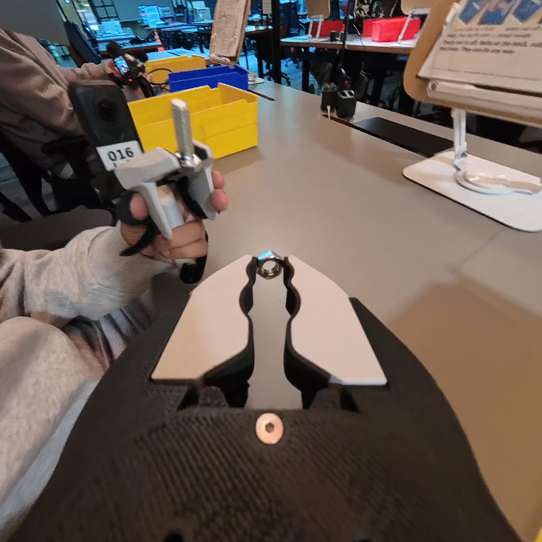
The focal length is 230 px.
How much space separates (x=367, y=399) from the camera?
60 mm

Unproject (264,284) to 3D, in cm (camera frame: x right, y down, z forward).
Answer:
(-0.9, 1.8, 29.3)

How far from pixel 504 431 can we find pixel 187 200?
32.7 cm

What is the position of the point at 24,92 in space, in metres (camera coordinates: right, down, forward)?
(-0.746, -0.541, 0.688)

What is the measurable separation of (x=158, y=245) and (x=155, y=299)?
0.107 m

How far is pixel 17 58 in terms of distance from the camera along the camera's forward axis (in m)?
0.656

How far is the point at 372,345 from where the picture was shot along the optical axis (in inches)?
2.95

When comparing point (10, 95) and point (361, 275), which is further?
point (10, 95)

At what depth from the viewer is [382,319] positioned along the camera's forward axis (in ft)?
0.822

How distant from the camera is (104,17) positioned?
4.618 metres

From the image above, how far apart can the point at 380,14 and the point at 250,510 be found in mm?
3546

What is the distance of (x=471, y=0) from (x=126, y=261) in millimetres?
542

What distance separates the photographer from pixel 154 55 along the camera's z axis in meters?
2.037

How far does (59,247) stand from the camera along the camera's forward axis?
342 millimetres

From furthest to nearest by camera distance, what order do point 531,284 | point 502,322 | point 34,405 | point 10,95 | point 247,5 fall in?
point 247,5
point 10,95
point 531,284
point 502,322
point 34,405

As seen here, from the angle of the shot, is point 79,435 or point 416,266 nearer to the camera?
point 79,435

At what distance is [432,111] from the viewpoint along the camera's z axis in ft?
7.277
